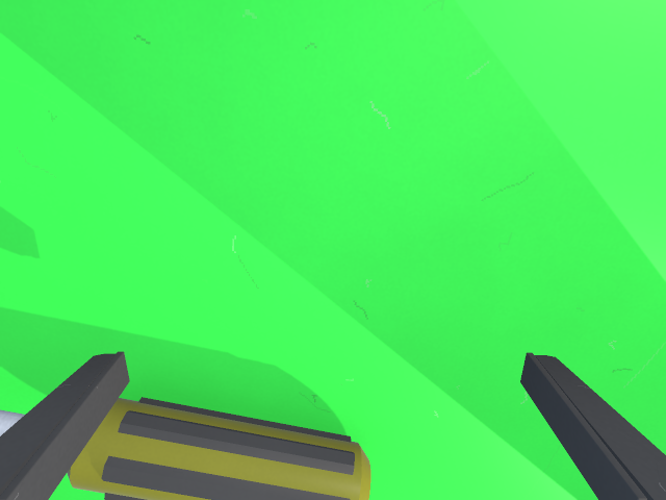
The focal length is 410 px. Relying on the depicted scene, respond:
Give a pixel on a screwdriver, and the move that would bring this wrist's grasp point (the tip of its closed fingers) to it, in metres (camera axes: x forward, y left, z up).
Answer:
(212, 456), offset (0.008, 0.025, -0.022)

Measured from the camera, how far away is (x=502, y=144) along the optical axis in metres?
0.077

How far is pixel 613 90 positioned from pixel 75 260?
0.365 feet

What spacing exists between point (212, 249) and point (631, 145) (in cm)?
8.4

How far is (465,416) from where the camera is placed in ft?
0.343

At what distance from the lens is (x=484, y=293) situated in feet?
0.295

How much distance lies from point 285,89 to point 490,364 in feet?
0.251

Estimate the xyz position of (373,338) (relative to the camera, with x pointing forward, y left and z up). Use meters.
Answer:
(0.096, -0.009, -0.020)

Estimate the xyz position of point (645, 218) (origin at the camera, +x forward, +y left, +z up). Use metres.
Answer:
(0.082, -0.063, 0.006)

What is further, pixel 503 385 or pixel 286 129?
pixel 503 385

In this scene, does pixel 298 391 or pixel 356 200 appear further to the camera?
pixel 298 391

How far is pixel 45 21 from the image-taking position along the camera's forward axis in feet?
0.231

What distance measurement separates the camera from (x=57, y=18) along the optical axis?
0.070 metres

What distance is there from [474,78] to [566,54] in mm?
16

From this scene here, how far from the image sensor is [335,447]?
0.098 meters

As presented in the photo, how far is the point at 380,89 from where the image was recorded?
74mm

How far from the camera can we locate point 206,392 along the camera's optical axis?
4.07 inches
